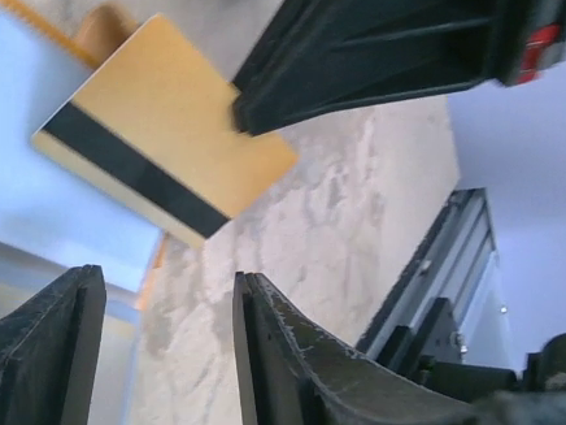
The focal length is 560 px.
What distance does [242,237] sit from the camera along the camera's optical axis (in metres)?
0.27

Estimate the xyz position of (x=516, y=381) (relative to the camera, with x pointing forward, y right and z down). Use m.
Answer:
(0.401, 0.151, 0.111)

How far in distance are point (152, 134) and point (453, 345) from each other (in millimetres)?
392

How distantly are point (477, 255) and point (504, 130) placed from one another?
13.2 centimetres

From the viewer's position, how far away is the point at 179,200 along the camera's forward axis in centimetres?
19.4

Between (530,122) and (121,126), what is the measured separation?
0.53 meters

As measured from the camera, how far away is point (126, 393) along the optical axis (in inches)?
7.31

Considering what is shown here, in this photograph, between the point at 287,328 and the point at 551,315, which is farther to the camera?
the point at 551,315

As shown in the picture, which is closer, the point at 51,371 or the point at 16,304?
the point at 51,371

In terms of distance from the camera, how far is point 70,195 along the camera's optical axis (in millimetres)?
171

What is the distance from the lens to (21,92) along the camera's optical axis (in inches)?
6.08

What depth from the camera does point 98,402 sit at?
0.17 meters

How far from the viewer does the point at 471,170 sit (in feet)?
2.13

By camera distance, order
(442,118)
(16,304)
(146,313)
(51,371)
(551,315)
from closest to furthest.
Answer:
(51,371) → (16,304) → (146,313) → (442,118) → (551,315)

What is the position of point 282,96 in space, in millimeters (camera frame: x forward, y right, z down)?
(179, -1, -37)

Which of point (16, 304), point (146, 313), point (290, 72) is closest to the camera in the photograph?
point (16, 304)

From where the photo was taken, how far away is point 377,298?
0.40 meters

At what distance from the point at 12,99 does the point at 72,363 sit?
3.23 inches

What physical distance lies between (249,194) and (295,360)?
124 mm

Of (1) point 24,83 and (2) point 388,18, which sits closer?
(1) point 24,83

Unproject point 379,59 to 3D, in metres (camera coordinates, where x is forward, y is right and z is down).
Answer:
(0.185, 0.030, -0.050)

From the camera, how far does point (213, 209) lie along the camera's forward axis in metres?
0.20

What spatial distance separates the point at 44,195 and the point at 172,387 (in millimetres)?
99
